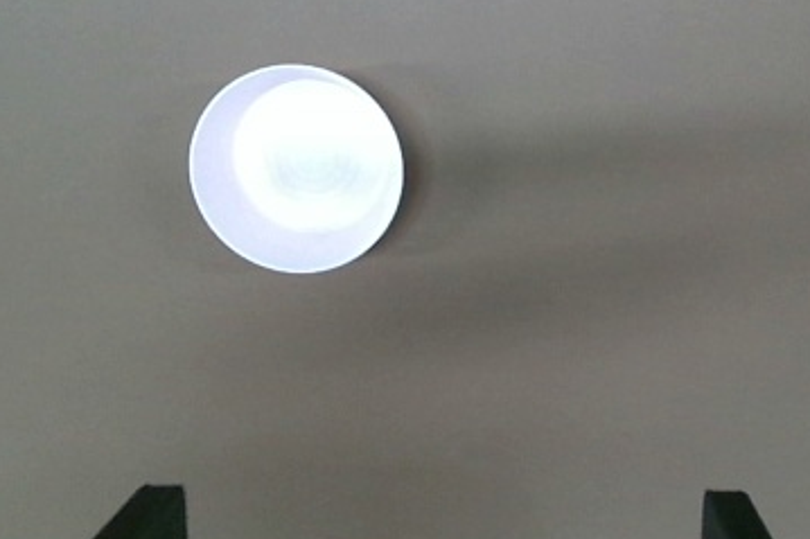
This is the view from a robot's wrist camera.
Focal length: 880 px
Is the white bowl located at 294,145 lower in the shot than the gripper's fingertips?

no

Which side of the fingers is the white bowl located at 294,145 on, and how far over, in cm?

left 11.5 centimetres

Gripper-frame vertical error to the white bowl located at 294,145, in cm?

up 4.9 centimetres

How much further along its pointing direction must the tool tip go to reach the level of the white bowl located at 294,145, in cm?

36.4 centimetres

